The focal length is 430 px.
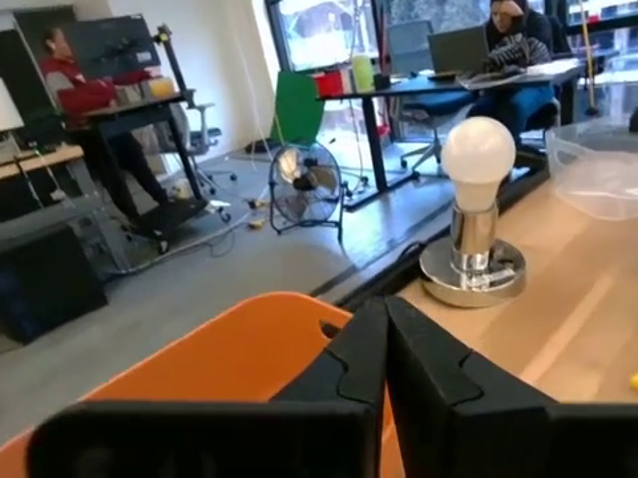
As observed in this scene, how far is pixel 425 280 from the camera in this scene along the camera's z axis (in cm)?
40.4

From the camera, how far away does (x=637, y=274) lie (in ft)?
1.200

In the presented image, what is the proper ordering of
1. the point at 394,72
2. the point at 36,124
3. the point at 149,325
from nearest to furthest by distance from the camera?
the point at 149,325
the point at 36,124
the point at 394,72

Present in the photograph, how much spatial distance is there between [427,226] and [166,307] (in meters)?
1.556

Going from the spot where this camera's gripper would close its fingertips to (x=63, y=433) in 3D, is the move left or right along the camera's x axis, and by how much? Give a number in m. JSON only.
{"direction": "left", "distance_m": 0.038}

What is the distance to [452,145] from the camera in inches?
13.48

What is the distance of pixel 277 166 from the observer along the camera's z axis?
285.5 centimetres

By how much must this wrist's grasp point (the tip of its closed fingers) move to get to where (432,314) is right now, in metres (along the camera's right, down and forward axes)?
(0.086, 0.048, 0.276)

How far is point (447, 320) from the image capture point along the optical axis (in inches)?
14.54

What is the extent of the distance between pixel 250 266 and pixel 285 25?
3.251 meters

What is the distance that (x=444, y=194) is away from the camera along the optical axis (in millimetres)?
3002

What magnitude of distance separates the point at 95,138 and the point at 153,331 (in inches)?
53.28

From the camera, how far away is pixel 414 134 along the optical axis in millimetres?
3825

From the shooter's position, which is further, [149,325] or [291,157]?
[291,157]

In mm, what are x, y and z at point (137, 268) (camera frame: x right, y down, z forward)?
(-1186, 197, 2899)

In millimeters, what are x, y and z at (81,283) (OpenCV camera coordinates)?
(-1320, 249, 2476)

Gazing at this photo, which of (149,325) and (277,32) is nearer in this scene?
(149,325)

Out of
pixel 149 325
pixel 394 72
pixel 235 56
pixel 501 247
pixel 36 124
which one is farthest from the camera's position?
pixel 235 56

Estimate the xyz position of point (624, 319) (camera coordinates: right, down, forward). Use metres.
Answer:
(0.240, 0.063, 0.320)

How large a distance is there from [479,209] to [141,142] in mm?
3502

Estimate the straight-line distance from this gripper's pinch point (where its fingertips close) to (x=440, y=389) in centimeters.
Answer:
4.7

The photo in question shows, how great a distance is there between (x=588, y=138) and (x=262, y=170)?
4094 millimetres

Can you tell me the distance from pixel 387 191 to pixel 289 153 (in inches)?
34.41

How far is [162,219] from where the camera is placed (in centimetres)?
315.5

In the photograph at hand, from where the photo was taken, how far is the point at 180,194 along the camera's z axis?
355.5 centimetres

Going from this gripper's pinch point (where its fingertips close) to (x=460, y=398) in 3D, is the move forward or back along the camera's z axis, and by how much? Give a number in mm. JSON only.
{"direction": "back", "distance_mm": 51}

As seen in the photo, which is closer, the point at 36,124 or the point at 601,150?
the point at 601,150
